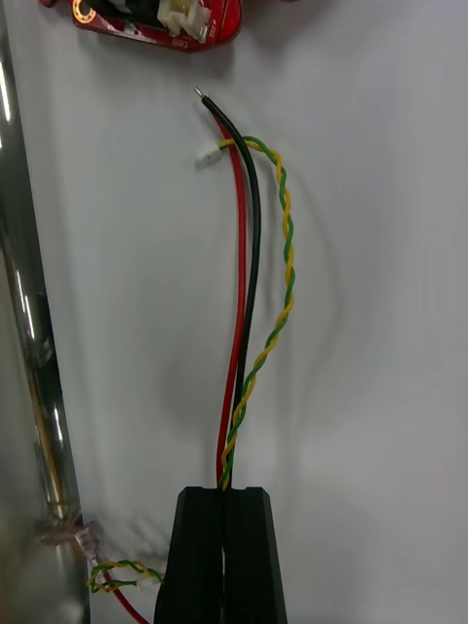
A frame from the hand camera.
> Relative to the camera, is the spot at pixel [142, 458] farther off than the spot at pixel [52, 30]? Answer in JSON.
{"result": true}
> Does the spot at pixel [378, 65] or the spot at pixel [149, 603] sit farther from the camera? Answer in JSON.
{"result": "spot at pixel [149, 603]"}
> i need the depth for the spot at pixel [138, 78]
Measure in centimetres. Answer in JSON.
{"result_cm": 9.4}
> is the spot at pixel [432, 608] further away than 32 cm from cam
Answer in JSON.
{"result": false}
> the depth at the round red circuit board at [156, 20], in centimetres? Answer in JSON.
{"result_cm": 7.9}
